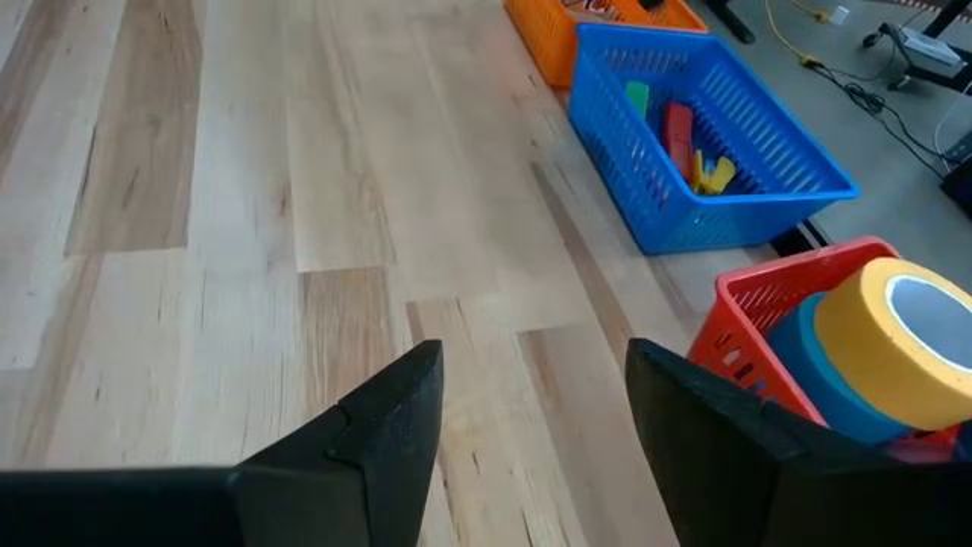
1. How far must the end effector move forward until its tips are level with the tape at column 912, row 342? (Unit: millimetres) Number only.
52
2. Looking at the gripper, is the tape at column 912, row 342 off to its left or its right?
right
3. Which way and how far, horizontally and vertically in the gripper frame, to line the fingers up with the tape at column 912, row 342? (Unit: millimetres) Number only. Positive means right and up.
[131, -25]
